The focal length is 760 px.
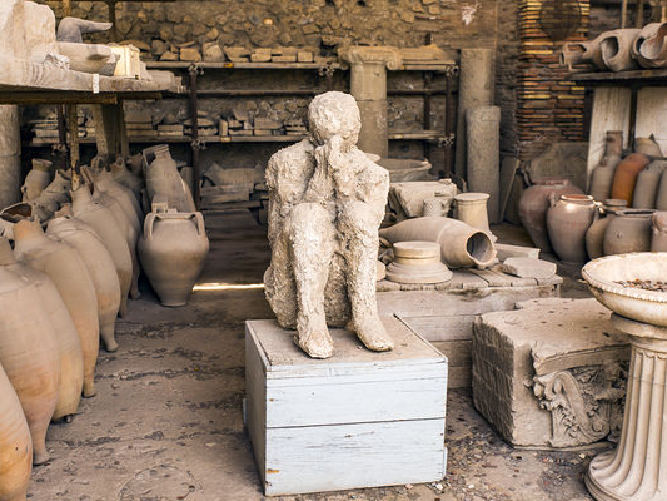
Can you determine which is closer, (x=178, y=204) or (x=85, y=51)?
(x=85, y=51)

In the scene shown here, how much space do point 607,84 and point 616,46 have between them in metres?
0.59

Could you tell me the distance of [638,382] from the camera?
273cm

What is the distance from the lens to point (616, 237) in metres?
5.73

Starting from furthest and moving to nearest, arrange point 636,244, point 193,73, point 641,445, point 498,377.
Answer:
1. point 193,73
2. point 636,244
3. point 498,377
4. point 641,445

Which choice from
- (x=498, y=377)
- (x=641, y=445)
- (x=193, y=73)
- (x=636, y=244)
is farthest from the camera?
(x=193, y=73)

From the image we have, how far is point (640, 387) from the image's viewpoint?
8.95ft

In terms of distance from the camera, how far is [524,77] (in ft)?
26.5

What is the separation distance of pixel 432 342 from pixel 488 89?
556 cm

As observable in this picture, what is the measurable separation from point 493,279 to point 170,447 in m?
1.82

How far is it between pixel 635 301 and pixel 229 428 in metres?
1.77

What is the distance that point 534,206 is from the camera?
684 cm

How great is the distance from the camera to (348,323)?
10.2 feet

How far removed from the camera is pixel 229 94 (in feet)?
27.4

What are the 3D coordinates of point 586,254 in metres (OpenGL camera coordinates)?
(2.12, -0.04, -6.38)

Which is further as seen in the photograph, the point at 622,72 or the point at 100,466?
the point at 622,72

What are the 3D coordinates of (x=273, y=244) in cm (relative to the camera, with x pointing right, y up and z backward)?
(-24, 2, -305)

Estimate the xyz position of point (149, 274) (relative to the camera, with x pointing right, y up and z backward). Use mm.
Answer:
(-1234, -164, -5075)

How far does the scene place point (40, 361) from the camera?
9.45 ft

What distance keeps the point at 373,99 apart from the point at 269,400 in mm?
5765

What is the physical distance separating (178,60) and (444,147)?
311 cm

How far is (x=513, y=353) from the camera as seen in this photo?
10.2 ft

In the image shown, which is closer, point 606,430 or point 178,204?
point 606,430
